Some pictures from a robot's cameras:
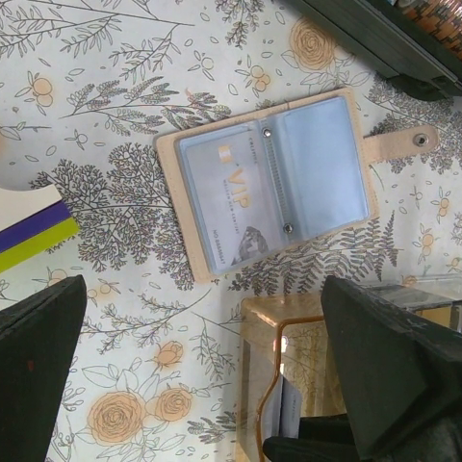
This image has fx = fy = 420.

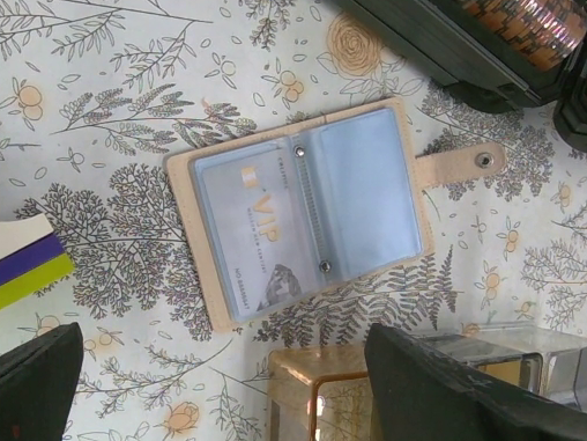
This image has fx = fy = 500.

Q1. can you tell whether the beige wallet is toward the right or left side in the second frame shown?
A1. Right.

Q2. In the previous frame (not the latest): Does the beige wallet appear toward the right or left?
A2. Right.

